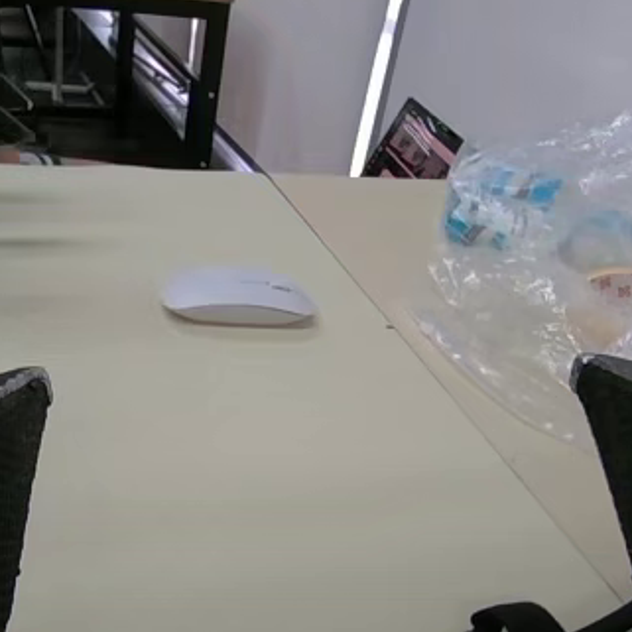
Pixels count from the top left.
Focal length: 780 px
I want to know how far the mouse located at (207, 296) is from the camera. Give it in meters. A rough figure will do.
Estimated at 0.55 meters.
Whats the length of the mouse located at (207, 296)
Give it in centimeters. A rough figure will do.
My estimate is 11 centimeters.
